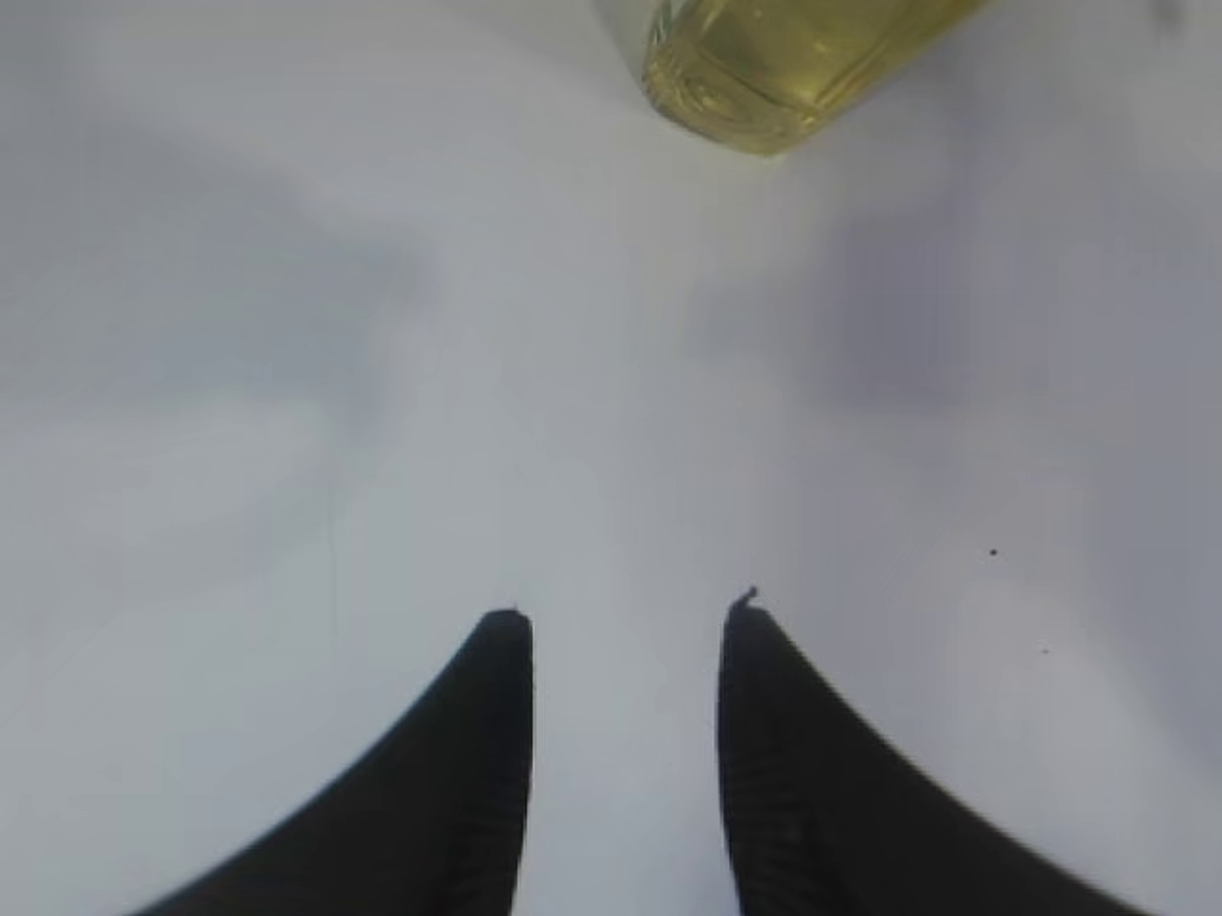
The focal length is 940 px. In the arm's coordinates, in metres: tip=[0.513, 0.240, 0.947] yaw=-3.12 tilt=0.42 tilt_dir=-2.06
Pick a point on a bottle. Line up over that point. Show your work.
Bottle: at (753, 75)
Going straight down, the gripper lands at: (498, 524)
Gap right in the picture ≈ 0.070 m
Gap up in the picture ≈ 0.135 m
Picture right, in the arm's axes = (cos(yaw), sin(yaw)) = (cos(-3.12), sin(-3.12)) = (-1.000, -0.022)
Picture up, in the arm's axes = (-sin(yaw), cos(yaw)) = (0.022, -1.000)
Move = gap right * picture right + gap up * picture up = 0.070 * (-1.000, -0.022) + 0.135 * (0.022, -1.000) = (-0.067, -0.137) m
New position = tip + move = (0.513, 0.240) + (-0.067, -0.137) = (0.446, 0.103) m
Length of the move = sqrt((-0.067)^2 + (-0.137)^2) = 0.153 m
Lined up before the move (within 0.02 m)? 0.153 >= 0.02, so no
